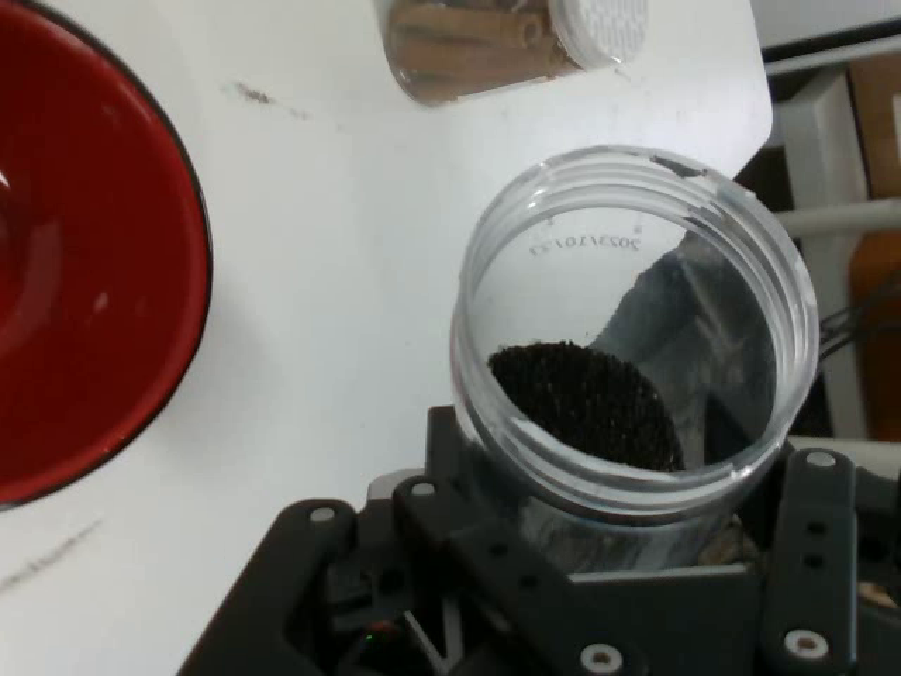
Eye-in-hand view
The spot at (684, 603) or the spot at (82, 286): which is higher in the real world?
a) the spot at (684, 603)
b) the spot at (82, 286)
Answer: a
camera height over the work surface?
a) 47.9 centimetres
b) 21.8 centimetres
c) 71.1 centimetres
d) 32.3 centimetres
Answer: d
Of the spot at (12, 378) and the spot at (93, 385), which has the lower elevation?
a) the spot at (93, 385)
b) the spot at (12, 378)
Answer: b
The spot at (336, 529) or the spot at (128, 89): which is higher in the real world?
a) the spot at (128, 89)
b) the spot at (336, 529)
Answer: b
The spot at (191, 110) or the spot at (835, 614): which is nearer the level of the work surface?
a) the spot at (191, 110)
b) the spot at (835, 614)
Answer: a
